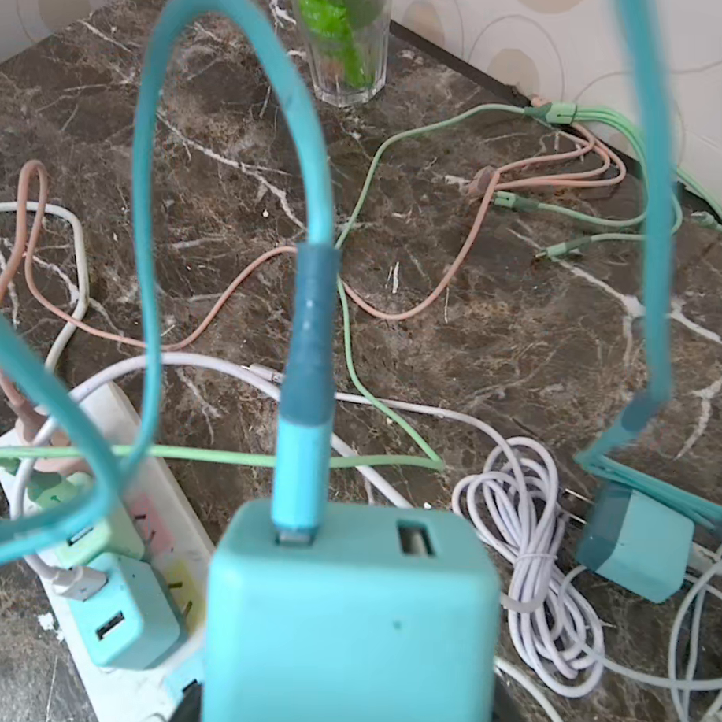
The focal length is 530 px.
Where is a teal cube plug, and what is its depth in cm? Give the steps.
Location: (634, 542)
Endpoints: (618, 584), (658, 502)
Span in the image = √((658 − 618)² + (584 − 502)²) = 91 px
True span ≈ 4.4 cm
Distance = focal length × true span / span in the image = 530 × 4.4 / 91 = 25.6 cm
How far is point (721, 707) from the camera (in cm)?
25.1
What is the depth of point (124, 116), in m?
0.483
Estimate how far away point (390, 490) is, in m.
0.306
